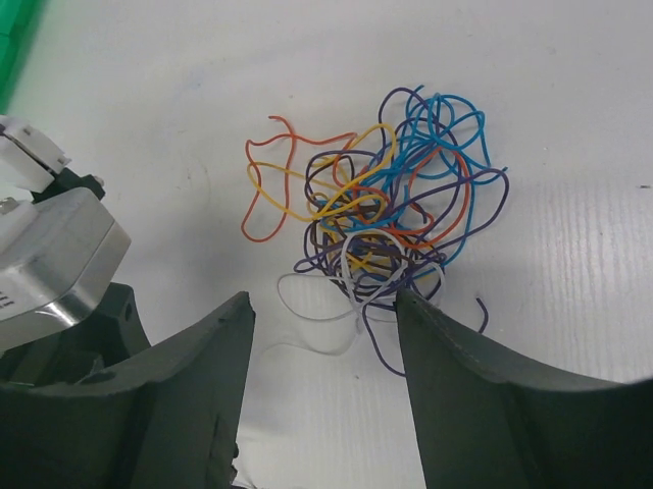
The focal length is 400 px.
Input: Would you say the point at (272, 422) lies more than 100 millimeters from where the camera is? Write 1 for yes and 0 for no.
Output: 1
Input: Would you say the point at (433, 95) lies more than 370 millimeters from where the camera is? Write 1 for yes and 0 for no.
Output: 0
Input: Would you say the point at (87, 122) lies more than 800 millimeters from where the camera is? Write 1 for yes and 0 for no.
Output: 0
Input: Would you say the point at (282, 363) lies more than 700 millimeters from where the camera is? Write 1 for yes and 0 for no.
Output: 0
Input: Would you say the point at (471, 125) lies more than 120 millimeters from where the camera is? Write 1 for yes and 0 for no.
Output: 1
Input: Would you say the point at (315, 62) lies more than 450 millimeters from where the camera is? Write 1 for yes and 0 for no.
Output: 0
